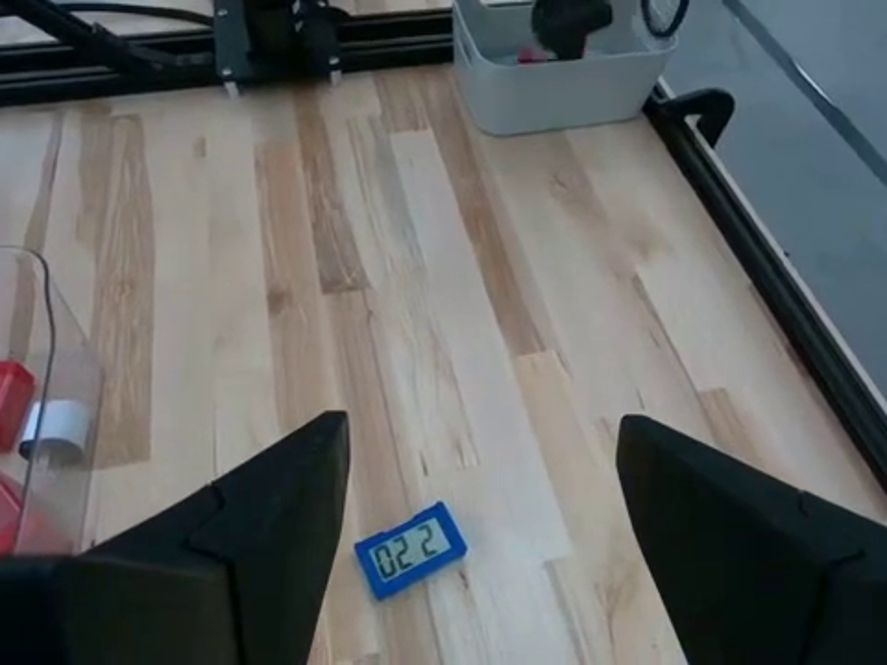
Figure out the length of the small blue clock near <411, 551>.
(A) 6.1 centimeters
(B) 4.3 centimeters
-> (A) 6.1 centimeters
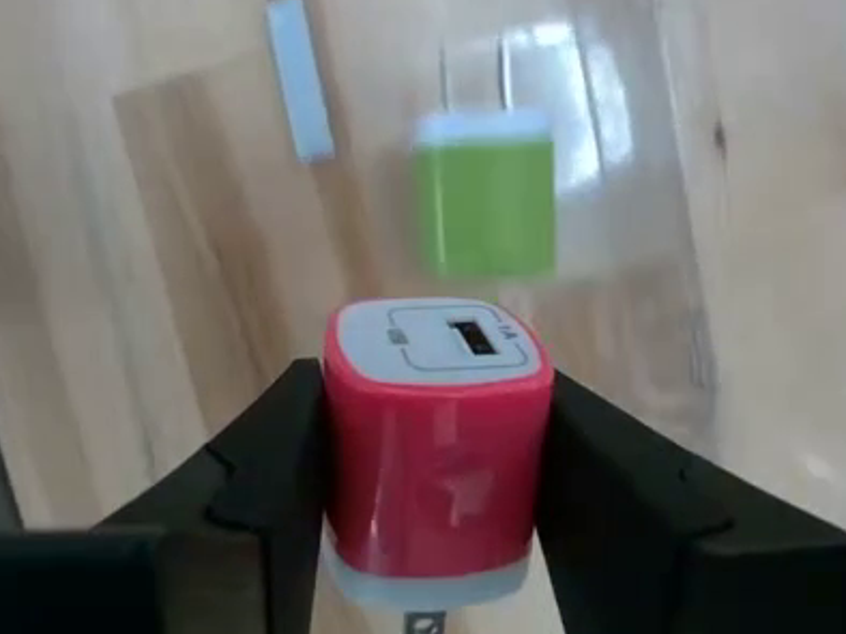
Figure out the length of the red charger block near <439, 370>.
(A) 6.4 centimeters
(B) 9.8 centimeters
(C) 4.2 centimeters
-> (C) 4.2 centimeters
